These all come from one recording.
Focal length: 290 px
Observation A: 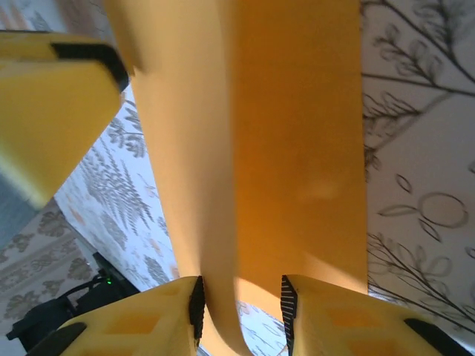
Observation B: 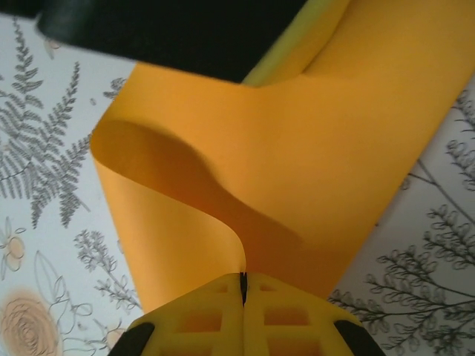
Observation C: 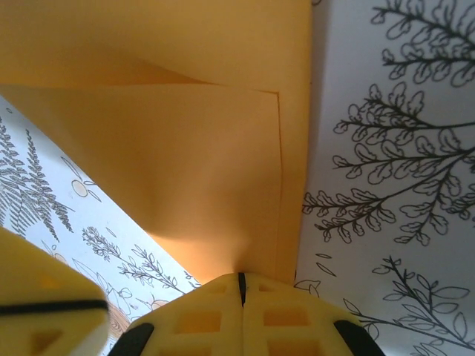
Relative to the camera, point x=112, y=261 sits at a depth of 130 mm.
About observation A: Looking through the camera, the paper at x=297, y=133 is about 81 mm away.
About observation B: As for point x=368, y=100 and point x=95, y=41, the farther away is point x=368, y=100.
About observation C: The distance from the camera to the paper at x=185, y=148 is 77 mm.
